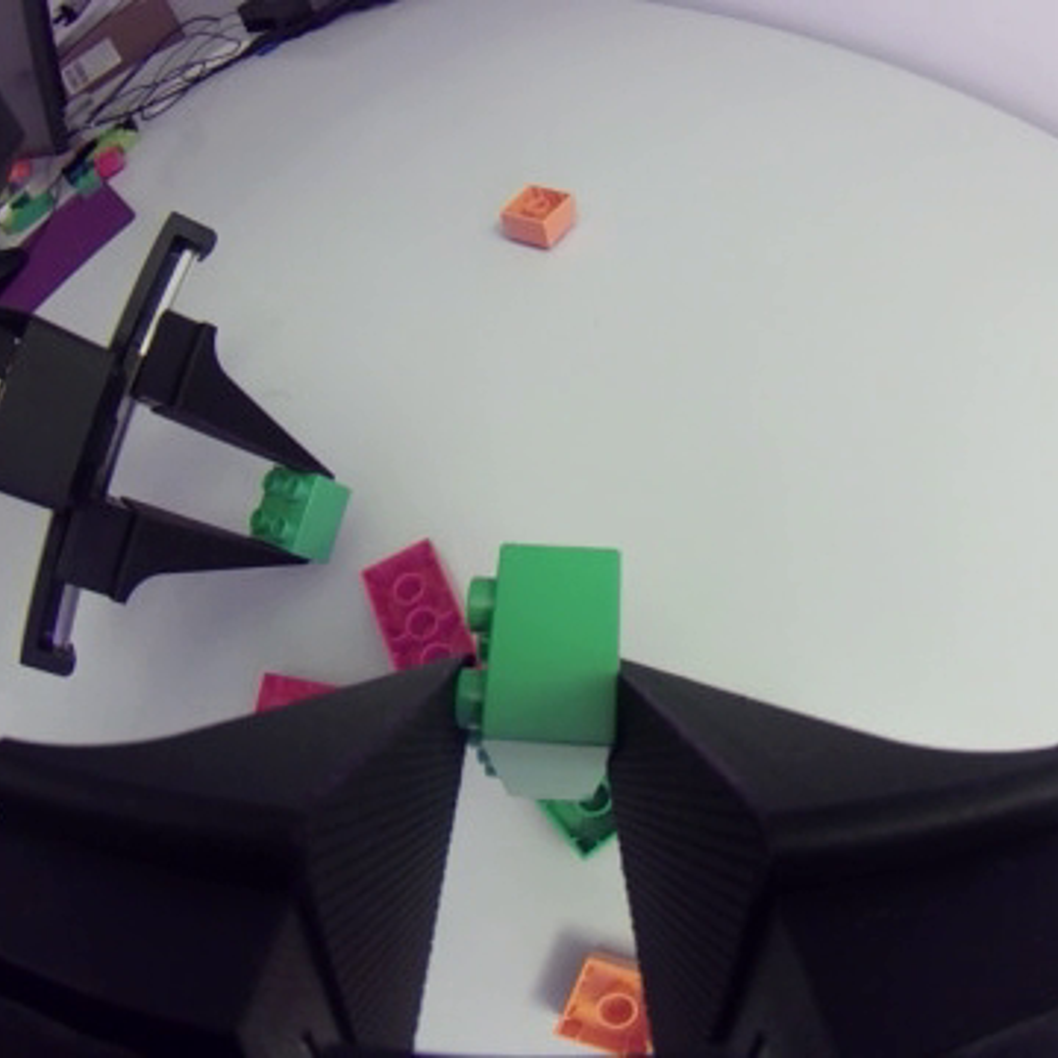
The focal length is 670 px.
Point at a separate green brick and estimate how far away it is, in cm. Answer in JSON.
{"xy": [307, 498], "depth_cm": 24.2}
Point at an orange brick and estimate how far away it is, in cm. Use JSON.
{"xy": [606, 1012], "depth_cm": 16.6}
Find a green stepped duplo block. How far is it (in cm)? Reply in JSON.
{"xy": [542, 612], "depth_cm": 11.3}
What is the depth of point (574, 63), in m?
0.503
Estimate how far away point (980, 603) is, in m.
0.225
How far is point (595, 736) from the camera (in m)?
0.103
